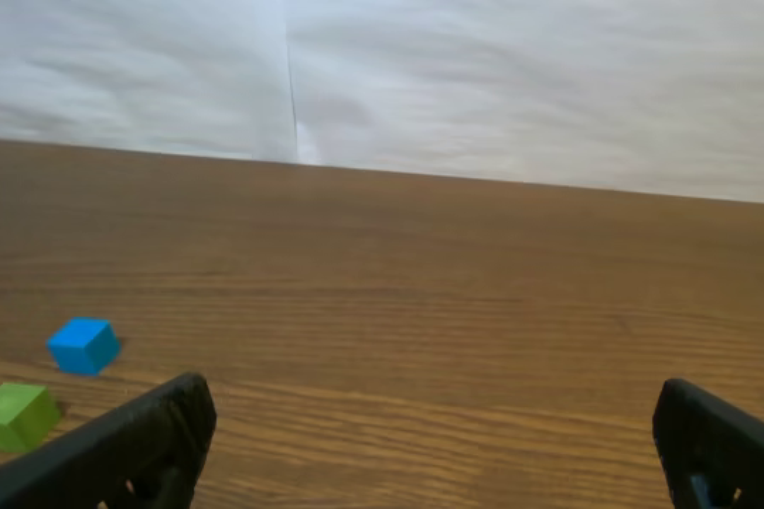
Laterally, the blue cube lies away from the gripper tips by 23.3cm left.
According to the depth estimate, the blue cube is 30.4cm from the camera.
